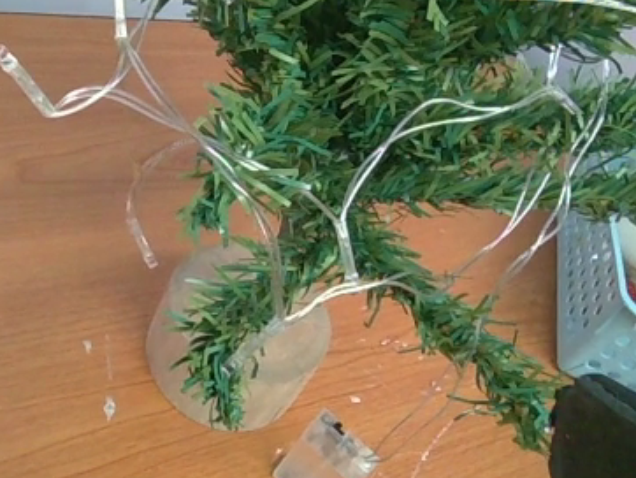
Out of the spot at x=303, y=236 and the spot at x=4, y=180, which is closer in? The spot at x=303, y=236 is nearer.
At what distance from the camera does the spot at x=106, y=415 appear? It's roughly 35.5cm from the lens.
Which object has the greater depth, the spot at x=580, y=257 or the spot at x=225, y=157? The spot at x=580, y=257.
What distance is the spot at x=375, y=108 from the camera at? Depth: 25.4cm.
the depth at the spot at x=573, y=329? 52.8cm, roughly.
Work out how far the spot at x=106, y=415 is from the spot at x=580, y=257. The distance is about 39.3cm.
